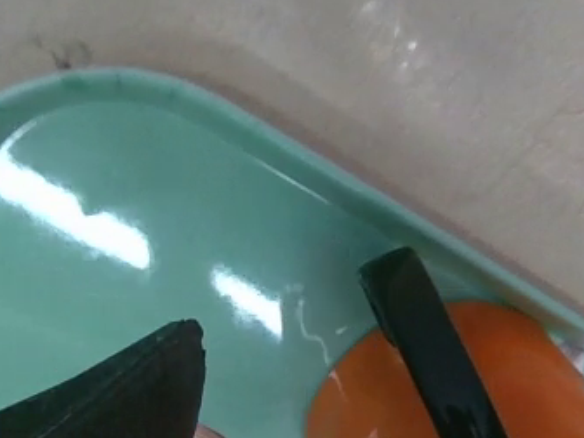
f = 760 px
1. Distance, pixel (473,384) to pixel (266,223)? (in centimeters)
7.0 cm
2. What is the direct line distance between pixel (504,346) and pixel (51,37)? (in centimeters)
13.4 cm
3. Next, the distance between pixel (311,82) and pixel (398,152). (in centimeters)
3.0 cm
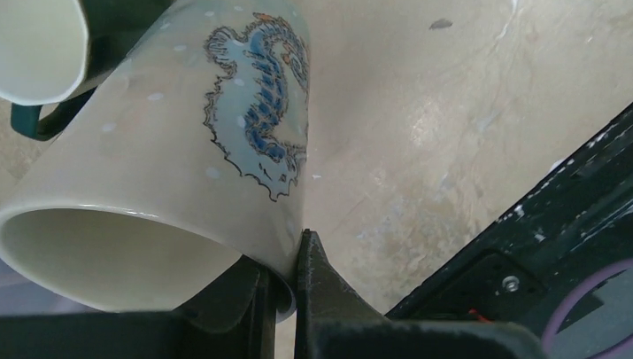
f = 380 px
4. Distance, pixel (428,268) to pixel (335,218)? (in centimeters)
9.8 cm
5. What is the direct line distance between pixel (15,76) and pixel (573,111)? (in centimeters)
34.8 cm
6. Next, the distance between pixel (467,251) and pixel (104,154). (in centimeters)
31.0 cm
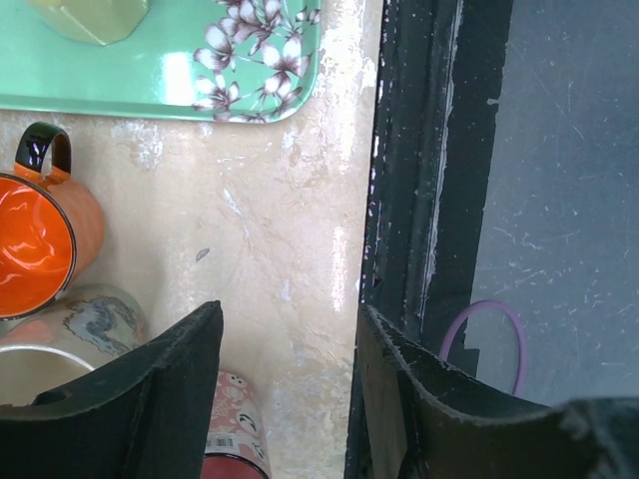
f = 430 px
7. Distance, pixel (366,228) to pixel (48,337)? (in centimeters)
25.3 cm
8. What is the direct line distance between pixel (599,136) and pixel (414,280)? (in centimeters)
22.5 cm
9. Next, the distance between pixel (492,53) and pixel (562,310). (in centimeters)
26.3 cm
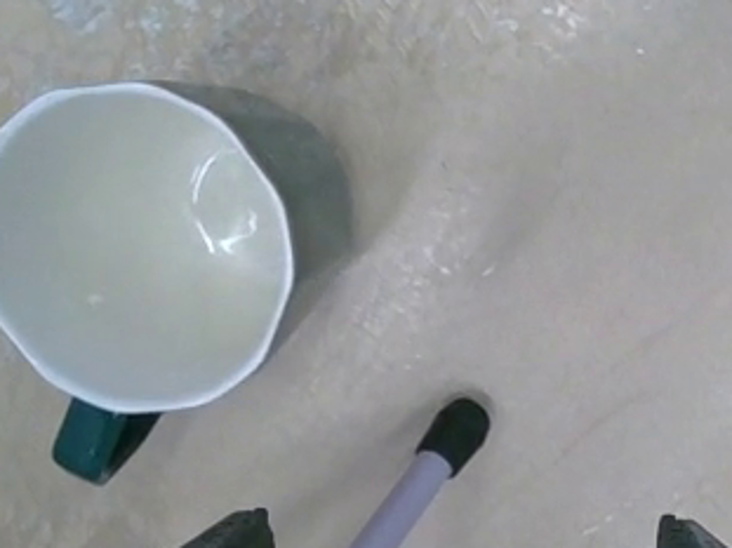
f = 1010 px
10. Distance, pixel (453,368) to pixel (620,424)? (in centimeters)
6.5 cm
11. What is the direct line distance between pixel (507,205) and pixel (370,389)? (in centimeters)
8.4 cm
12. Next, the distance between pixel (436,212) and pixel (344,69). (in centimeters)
5.7 cm
